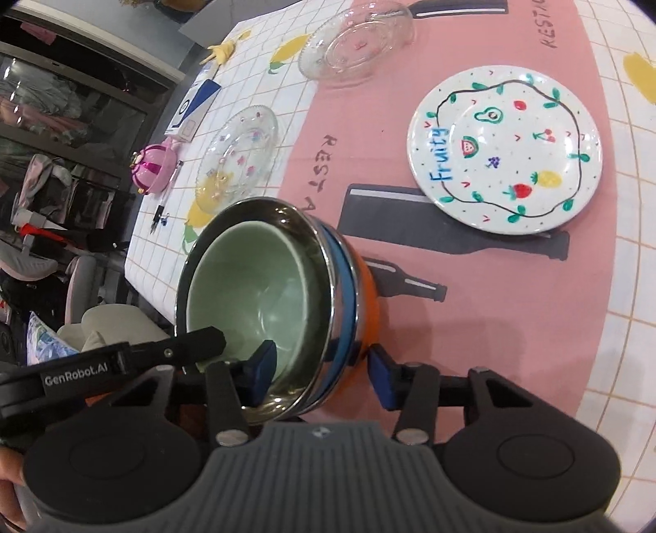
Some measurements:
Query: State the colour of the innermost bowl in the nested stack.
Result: pale green
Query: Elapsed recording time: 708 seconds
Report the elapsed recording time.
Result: The elapsed recording time is 708 seconds.
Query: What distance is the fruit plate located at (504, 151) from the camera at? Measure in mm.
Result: 171 millimeters
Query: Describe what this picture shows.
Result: A black gripper is held over a stack of nested bowls on a tablecloth, with a fruit-patterned plate, clear dishes and a few small items nearby.
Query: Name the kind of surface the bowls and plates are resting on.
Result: a table with a patterned tablecloth
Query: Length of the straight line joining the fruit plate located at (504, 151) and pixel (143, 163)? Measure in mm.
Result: 507 millimeters
